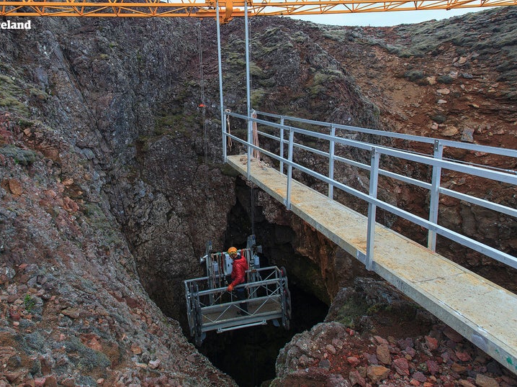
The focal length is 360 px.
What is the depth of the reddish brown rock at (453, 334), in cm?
373.2
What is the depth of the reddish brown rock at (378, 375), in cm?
368.9
